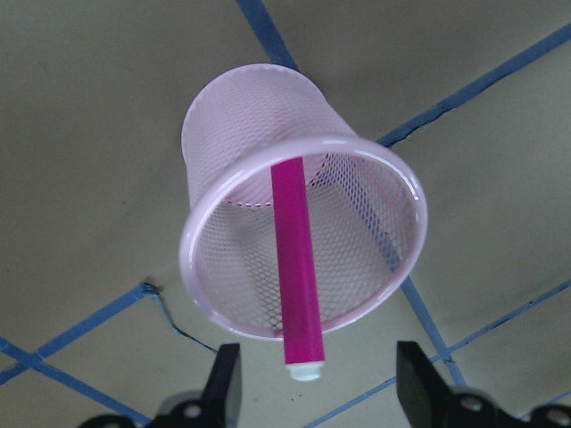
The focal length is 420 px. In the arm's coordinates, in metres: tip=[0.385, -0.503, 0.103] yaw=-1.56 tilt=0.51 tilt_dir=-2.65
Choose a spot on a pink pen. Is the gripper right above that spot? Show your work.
Pink pen: at (304, 351)
Going straight down, the gripper lands at: (317, 363)
Offset right in the image ~ -0.008 m
Offset up in the image ~ 0.018 m
Image right, in the arm's axes = (cos(yaw), sin(yaw)) = (cos(-1.56), sin(-1.56)) = (0.011, -1.000)
Image up, in the arm's axes = (-sin(yaw), cos(yaw)) = (1.000, 0.011)
Move = offset right * image right + offset up * image up = -0.008 * (0.011, -1.000) + 0.018 * (1.000, 0.011) = (0.018, 0.008) m
New position = tip + move = (0.385, -0.503) + (0.018, 0.008) = (0.403, -0.495) m
Distance to move = sqrt(0.018**2 + 0.008**2) = 0.01970 m
Lined up (within 0.02 m)? 0.01970 < 0.02, so yes
